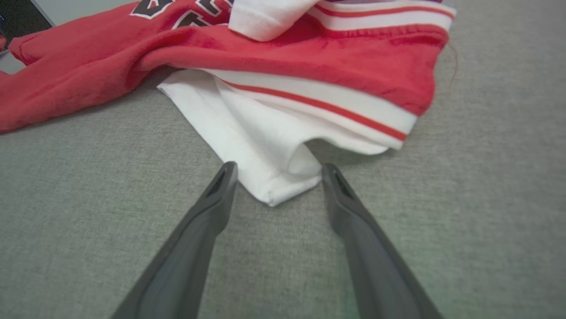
Q1. What's the z-distance of the point at x=153, y=224 from the camera? Answer in centimeters. Round it. Tell me briefly.
A1. Roughly 10 centimetres.

Q2. Give me the direct distance from the point at x=82, y=270 to the point at x=141, y=209. Answer in centimeters. Round it. Tell me briefly.
A2. Around 4 centimetres.

Q3. Which of the point at x=240, y=113 or the point at x=281, y=298 is the shorter distance from the camera? Answer in a sentence.
A3. The point at x=281, y=298 sits closer.

Q4. 9 centimetres — is the point at x=466, y=63 closer than that to the camera? (yes/no)
A4. no

Q5. How far is the point at x=82, y=270 from where the picture was taken? Answer in centimeters. Round it. Tell me briefly.
A5. Estimated at 10 centimetres.

Q6. How far does the point at x=318, y=215 sit from the point at x=240, y=113? Answer in centimeters. Round it. Tell me briefly.
A6. Best guess: 7 centimetres.

